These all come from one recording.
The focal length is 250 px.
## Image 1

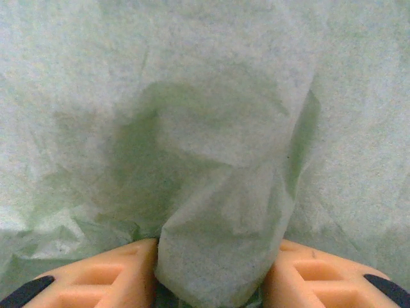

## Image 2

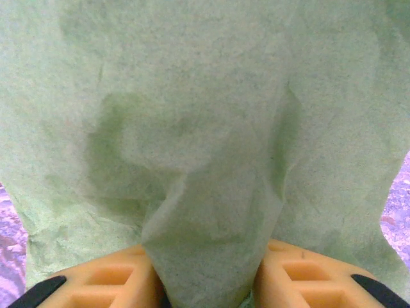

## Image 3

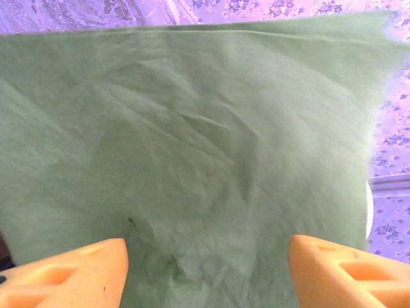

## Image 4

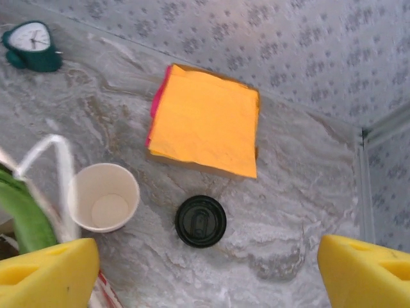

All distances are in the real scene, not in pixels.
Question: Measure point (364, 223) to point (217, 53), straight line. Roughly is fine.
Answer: 52 cm.

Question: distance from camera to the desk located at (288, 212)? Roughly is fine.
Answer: 52 cm.

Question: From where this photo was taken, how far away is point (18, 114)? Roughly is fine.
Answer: 46 cm.

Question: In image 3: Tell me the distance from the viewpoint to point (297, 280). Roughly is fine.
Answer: 9 cm.

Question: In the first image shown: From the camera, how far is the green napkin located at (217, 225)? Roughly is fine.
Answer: 7 cm.

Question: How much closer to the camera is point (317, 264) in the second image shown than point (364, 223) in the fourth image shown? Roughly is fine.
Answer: 50 cm.

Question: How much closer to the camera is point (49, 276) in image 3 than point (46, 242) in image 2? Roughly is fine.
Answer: 4 cm.

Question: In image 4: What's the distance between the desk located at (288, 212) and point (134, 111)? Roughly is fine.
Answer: 38 cm.

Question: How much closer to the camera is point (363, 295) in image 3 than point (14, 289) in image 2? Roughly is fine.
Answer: 21 cm.

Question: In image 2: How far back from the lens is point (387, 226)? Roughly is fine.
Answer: 25 cm.

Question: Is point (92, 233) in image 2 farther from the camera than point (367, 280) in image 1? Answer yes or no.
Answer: Yes.

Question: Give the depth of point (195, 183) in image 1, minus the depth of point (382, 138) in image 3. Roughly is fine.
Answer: -53 cm.

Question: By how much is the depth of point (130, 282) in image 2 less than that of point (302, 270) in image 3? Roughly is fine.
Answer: 2 cm.

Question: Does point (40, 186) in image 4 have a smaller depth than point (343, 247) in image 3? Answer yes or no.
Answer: No.

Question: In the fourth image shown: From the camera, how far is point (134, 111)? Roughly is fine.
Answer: 53 cm.

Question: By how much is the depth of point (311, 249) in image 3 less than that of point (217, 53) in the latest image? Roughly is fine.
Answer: 52 cm.

